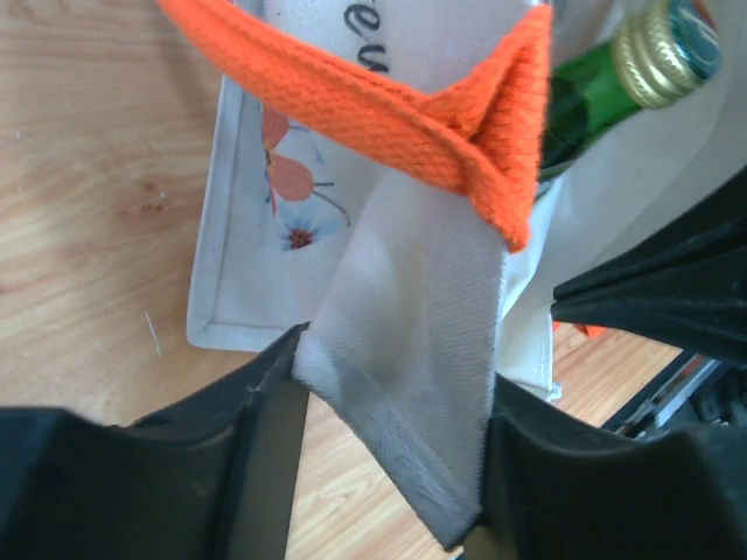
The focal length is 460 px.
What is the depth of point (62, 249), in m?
0.207
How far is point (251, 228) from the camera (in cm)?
24.5
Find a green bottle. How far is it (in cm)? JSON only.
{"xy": [662, 53], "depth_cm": 11.9}
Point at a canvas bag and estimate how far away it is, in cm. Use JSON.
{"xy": [424, 303], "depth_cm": 9.6}
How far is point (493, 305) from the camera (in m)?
0.086
